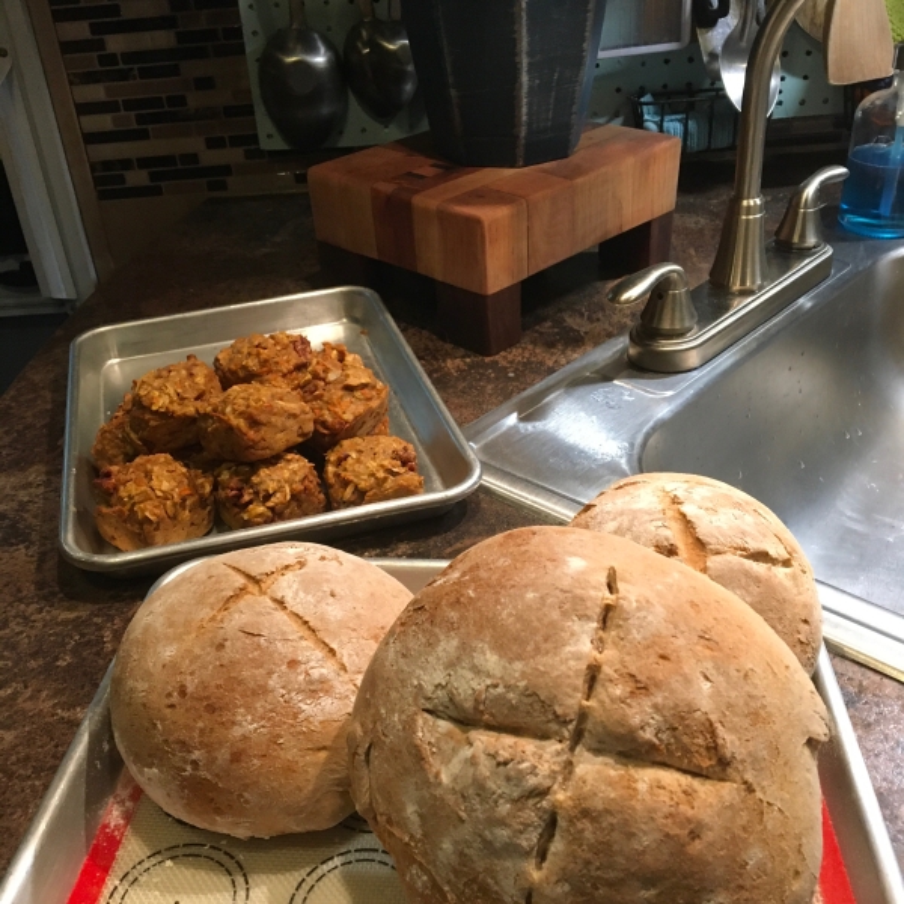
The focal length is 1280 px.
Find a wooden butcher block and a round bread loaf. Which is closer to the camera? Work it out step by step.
Wooden butcher block: pixel (494, 219), depth ~ 92.3 cm
Round bread loaf: pixel (588, 736), depth ~ 55.9 cm
Depths: 55.9 < 92.3
Closer: round bread loaf
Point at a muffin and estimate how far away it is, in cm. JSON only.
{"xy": [152, 502], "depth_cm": 79.9}
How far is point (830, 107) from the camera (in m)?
1.280
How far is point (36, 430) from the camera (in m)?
0.937
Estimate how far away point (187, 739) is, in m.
0.630
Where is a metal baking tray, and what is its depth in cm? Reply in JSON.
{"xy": [205, 338], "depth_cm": 103.0}
